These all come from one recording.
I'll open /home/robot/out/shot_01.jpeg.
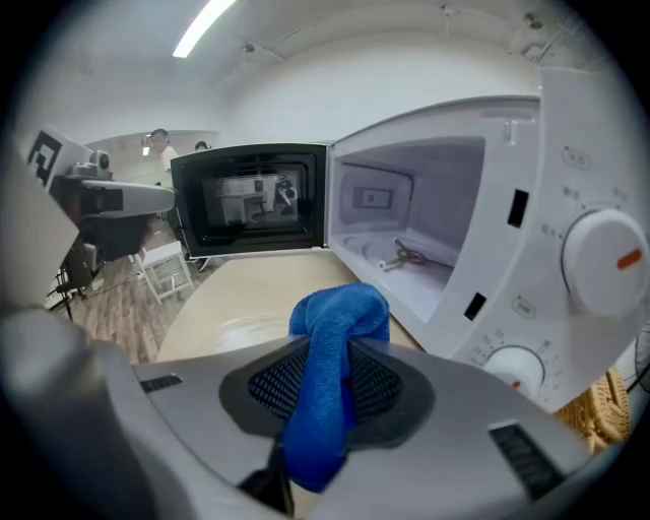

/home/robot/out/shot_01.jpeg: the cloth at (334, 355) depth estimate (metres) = 0.09
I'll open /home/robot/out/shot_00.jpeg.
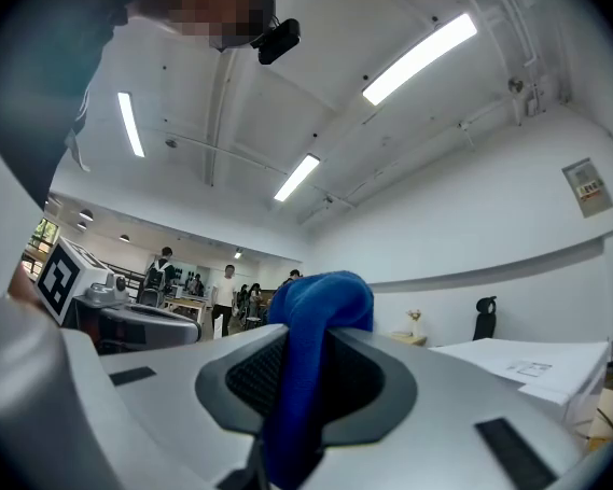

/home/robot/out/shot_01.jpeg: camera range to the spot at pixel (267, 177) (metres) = 0.30
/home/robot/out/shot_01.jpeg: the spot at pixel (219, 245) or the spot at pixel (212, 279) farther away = spot at pixel (219, 245)
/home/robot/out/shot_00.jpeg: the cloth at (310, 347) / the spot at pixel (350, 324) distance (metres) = 0.03
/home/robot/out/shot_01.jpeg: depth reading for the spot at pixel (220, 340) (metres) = 0.16
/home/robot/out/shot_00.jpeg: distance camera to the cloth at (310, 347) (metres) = 0.09
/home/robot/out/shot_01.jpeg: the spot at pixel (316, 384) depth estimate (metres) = 0.08
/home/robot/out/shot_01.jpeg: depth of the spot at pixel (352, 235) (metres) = 0.39
